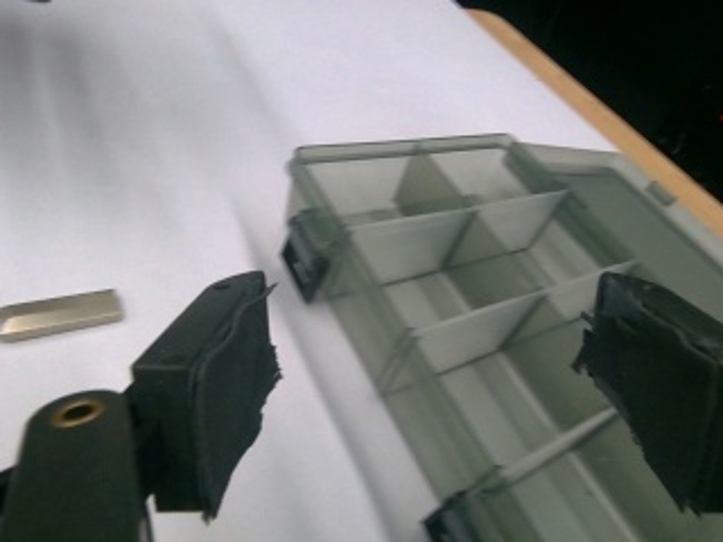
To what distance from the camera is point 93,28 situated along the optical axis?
308 mm

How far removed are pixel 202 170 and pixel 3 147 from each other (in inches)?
3.28

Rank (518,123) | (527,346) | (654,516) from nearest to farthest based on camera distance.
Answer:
(654,516)
(527,346)
(518,123)

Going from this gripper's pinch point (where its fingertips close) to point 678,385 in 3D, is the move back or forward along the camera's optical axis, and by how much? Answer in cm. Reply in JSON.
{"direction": "back", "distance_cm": 4.1}

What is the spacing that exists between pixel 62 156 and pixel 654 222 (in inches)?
13.51

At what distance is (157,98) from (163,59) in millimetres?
44

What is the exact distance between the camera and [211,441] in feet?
0.230

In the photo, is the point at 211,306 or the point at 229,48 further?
the point at 229,48

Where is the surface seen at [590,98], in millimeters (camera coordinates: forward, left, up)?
(495, -238, 179)

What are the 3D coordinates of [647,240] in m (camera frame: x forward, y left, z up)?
(0.304, -0.183, 0.020)

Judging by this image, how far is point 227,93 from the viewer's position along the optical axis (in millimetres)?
300

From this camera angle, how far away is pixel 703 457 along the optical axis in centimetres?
6.6

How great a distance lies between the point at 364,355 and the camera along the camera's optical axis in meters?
0.189

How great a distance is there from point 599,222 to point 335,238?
13.2 centimetres

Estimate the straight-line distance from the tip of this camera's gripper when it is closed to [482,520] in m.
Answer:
0.064

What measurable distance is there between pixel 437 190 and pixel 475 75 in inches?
9.10

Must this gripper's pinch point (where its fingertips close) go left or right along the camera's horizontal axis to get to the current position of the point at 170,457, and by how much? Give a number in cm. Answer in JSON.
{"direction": "left", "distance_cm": 4.1}

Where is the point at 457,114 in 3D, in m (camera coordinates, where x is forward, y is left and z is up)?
(0.359, -0.071, 0.116)

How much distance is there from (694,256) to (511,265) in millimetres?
188

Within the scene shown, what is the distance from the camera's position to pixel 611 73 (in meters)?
1.325

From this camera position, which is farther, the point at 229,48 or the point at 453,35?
the point at 453,35

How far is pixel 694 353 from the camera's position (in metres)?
0.067

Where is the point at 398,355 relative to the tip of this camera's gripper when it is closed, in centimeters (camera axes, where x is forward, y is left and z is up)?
(4.9, 0.2, -2.1)

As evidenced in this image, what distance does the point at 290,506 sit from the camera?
0.504 ft

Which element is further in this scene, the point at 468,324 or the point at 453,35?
the point at 453,35

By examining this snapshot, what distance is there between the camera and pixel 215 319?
0.077 metres

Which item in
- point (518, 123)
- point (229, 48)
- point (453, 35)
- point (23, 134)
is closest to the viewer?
point (23, 134)
